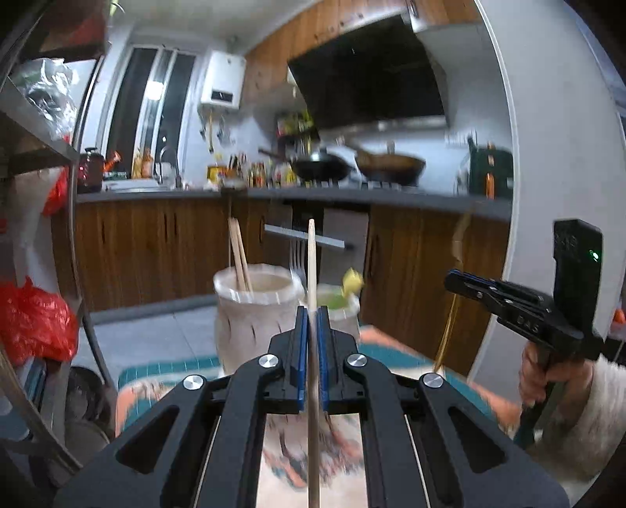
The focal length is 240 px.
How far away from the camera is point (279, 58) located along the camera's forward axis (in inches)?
49.74

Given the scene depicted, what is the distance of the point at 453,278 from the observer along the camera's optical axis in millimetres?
198

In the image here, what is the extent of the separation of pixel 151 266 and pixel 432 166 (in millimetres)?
1658

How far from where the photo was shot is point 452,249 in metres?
0.538

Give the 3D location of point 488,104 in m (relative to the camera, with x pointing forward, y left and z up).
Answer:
(0.731, -0.846, 0.725)

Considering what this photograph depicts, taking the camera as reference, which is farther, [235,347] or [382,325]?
[382,325]

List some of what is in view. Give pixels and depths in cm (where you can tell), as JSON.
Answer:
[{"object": "white holder", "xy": [254, 316], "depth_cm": 19.5}, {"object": "pale wooden chopstick", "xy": [311, 265]}, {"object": "smaller cup", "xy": [339, 308]}]

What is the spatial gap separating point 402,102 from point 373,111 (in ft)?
0.606

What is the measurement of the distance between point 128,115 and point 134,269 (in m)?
1.359

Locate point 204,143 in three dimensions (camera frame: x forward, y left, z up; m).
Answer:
(1.749, 0.900, 0.960)

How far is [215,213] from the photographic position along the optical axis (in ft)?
4.723

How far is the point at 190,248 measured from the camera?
1371mm

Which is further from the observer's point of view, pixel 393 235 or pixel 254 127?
pixel 254 127

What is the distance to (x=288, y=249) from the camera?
106.0 centimetres

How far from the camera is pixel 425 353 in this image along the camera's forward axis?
60.6 cm

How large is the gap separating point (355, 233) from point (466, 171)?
547 millimetres

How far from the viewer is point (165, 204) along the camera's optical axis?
1.208 meters

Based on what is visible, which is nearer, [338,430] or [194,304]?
[338,430]
